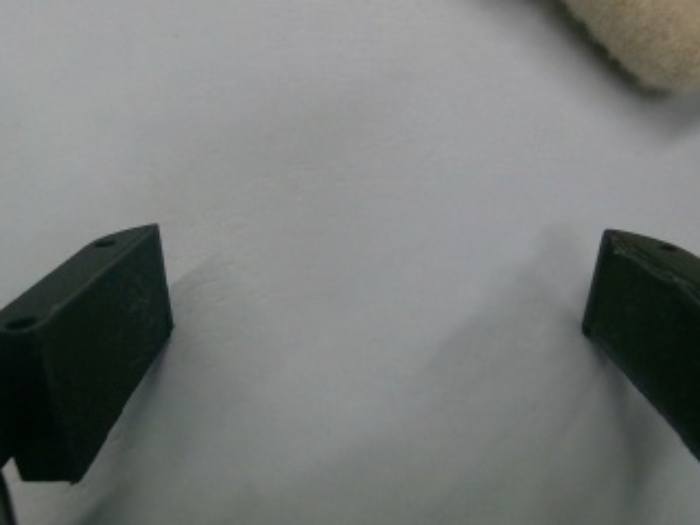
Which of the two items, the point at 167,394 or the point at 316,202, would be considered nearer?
the point at 167,394

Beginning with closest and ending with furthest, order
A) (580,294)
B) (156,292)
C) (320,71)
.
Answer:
1. (156,292)
2. (580,294)
3. (320,71)

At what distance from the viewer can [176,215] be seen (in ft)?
0.363

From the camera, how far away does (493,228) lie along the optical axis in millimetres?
113

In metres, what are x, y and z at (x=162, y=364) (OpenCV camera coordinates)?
(-0.038, 0.021, 0.096)

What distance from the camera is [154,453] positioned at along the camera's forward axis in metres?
0.089

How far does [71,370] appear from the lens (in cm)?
6.3

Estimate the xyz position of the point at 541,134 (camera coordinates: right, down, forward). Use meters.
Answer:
(0.051, -0.034, 0.126)

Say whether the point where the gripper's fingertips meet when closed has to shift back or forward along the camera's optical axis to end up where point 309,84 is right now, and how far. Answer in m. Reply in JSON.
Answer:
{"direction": "forward", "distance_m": 0.022}

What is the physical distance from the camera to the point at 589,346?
10.1 cm

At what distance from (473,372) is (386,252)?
3.2 cm

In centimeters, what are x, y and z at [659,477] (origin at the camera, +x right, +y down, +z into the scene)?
(5.9, 4.1, 9.0)

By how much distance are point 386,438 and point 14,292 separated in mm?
85

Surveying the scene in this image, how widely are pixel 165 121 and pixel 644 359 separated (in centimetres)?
11.8

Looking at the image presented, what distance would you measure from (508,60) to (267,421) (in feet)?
0.385

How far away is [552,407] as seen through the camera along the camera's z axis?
0.095 metres

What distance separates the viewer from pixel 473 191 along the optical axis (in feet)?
0.383

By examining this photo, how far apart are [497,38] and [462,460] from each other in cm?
11.8

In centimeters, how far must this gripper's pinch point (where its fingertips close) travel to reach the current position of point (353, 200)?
1.3

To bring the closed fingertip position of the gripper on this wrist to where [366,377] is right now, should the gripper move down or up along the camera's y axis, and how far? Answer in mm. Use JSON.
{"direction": "down", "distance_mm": 28}

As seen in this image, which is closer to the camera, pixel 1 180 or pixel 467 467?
pixel 467 467

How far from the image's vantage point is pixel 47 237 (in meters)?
0.107

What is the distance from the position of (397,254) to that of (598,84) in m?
0.081

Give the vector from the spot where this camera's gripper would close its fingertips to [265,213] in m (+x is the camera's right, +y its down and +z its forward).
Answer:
(-0.024, -0.007, 0.004)

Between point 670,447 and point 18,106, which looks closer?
point 670,447

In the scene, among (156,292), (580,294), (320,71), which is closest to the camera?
(156,292)

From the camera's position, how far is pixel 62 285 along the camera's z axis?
0.067 meters
